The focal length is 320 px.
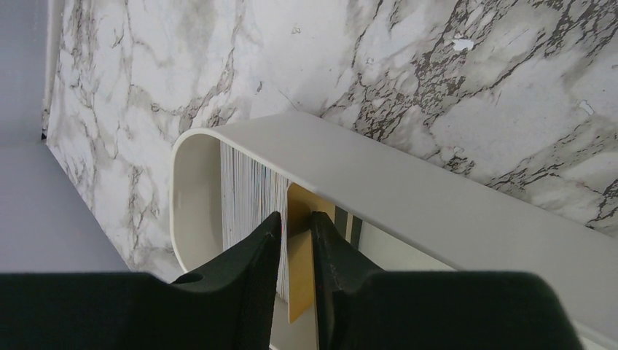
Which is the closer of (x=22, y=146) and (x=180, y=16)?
(x=180, y=16)

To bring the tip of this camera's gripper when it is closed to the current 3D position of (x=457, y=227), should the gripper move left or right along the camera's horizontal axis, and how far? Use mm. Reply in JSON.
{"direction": "right", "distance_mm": 62}

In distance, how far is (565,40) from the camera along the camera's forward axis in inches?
5.00

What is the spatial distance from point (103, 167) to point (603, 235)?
17.88 inches

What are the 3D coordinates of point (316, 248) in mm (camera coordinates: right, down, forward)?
(2, 22, 103)

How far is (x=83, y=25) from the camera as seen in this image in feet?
1.017

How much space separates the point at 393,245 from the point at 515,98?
0.101 m

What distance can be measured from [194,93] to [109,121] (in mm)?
152

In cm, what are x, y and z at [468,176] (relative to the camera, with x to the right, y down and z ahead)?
(8.1, -0.2, 16.2)

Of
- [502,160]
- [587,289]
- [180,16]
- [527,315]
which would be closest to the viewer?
[527,315]

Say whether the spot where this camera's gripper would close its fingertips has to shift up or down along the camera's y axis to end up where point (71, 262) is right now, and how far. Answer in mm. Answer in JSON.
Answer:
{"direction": "down", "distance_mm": 97}

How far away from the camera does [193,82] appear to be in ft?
0.821

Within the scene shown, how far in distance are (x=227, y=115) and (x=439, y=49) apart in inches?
6.09

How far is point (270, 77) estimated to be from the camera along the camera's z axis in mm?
210

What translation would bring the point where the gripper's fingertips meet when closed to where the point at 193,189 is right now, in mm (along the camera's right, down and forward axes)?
(-57, -13, 23)

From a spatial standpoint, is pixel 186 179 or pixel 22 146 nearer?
pixel 186 179

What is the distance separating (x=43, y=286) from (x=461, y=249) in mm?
109

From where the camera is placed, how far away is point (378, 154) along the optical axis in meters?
0.165

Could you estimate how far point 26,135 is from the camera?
0.447 m

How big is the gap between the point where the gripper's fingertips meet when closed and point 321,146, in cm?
3.8

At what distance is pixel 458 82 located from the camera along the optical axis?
152 millimetres

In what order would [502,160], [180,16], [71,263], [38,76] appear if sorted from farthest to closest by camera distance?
[71,263] → [38,76] → [180,16] → [502,160]

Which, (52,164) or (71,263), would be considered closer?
(71,263)

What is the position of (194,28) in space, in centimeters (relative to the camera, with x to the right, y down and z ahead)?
(-8.7, -11.2, 23.2)

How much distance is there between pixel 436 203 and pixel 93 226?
0.509 metres

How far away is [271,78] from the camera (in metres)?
0.209

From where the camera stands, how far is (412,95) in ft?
0.542
